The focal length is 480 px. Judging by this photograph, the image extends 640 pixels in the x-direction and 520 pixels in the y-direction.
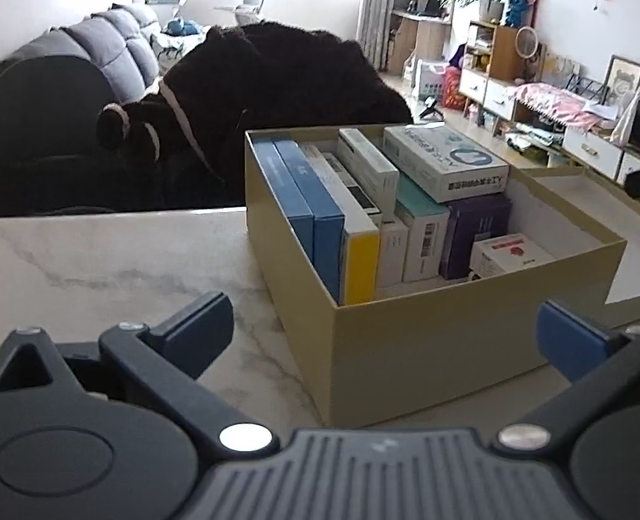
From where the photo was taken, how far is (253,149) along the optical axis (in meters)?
0.430

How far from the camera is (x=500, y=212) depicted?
431mm

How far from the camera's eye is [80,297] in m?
0.400

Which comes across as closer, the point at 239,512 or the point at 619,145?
the point at 239,512

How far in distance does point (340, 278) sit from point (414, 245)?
95mm

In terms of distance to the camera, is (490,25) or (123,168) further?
(490,25)

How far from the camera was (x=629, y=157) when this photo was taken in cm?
192.8

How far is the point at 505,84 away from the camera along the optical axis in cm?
292.6

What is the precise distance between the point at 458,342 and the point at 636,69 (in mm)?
2615

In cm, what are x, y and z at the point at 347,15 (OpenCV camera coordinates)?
(23.8, -250.5, 442.4)

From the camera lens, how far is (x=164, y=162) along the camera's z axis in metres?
0.933

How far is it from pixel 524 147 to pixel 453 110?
992mm

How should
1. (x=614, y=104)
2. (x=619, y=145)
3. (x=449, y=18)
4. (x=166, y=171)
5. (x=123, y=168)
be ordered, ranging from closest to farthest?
(x=166, y=171), (x=123, y=168), (x=619, y=145), (x=614, y=104), (x=449, y=18)

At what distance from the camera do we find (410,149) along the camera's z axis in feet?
1.494

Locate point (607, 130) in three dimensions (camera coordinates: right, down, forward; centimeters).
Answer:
(150.5, -64.8, 210.2)

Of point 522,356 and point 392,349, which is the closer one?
point 392,349

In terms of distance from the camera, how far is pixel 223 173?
1.002 m

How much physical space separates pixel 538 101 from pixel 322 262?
2741 mm

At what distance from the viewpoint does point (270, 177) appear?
1.289 ft

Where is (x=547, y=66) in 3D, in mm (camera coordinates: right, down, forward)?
(1539, -1297, 2767)

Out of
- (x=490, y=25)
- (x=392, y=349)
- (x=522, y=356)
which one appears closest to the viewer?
(x=392, y=349)

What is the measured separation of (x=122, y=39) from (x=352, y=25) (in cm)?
315.8

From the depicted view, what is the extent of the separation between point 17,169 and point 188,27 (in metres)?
2.301
